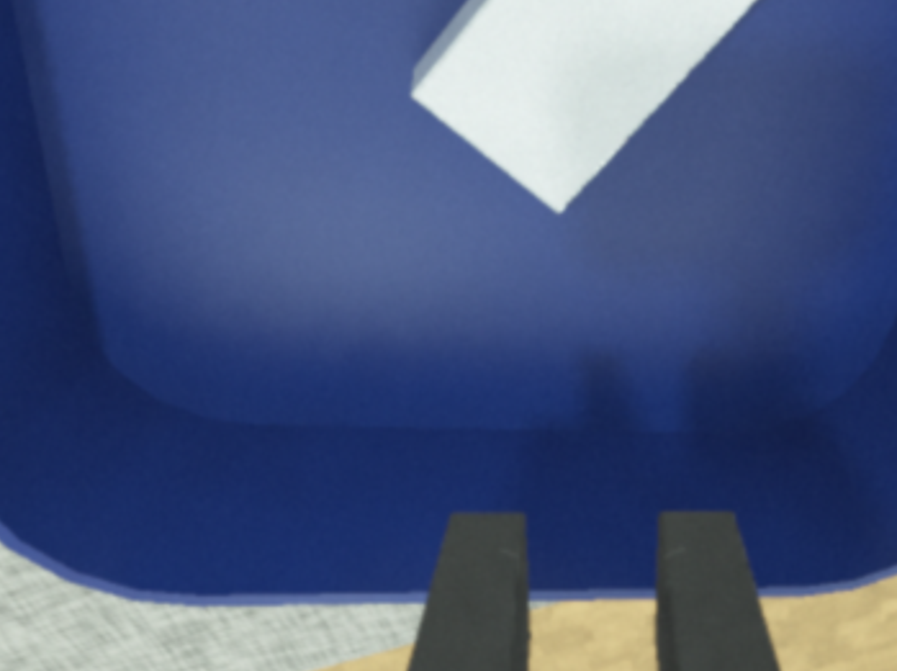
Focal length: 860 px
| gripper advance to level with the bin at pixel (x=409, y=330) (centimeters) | 14 |
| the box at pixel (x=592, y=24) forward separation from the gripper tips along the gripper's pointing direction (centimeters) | 12 |
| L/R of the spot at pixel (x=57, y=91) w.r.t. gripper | left |
